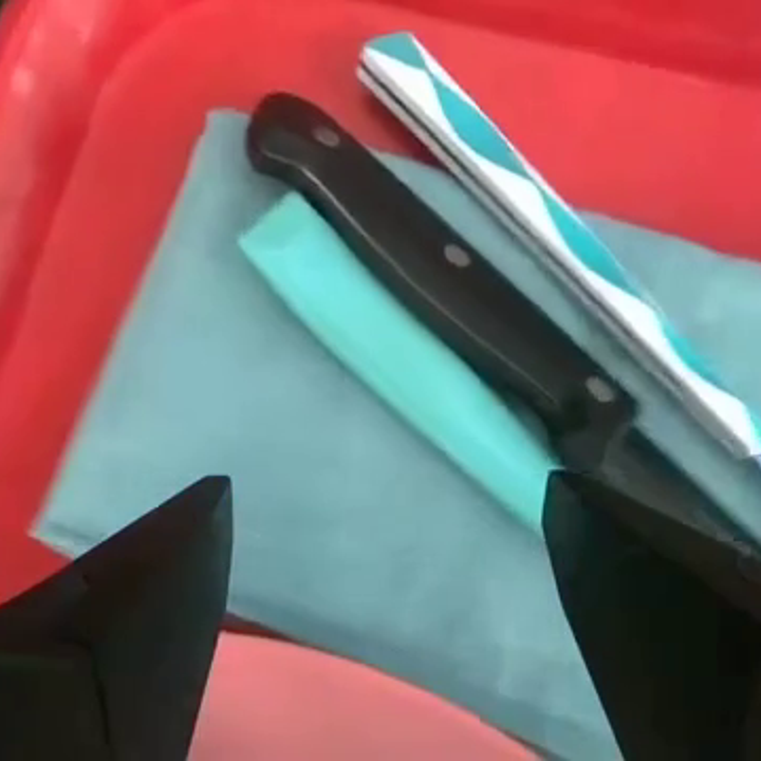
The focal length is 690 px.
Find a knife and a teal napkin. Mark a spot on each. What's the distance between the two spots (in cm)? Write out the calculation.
Knife: pixel (417, 254), depth ≈ 15.0 cm
Teal napkin: pixel (392, 569), depth ≈ 14.8 cm
Offset across the image ≈ 6.9 cm
Depth offset = 15.0 - 14.8 = 0.2 cm
Total distance = sqrt(offset across the image^2 + depth offset^2) = sqrt(6.9^2 + 0.2^2) = 6.9 cm
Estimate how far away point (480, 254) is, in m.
0.15
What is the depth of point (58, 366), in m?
0.18
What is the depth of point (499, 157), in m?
0.15
